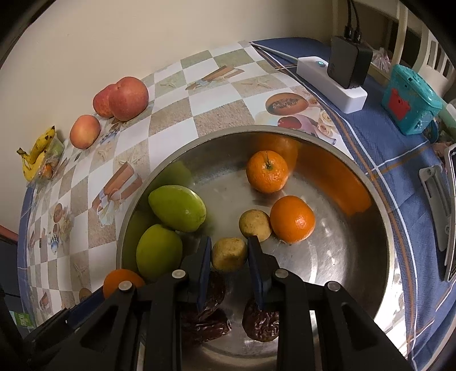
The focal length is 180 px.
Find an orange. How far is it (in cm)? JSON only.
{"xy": [292, 218], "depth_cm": 11.4}
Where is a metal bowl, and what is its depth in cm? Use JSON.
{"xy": [349, 247], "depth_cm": 12.0}
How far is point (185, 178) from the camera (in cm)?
16.7
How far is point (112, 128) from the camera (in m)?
0.271
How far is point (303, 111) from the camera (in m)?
0.172
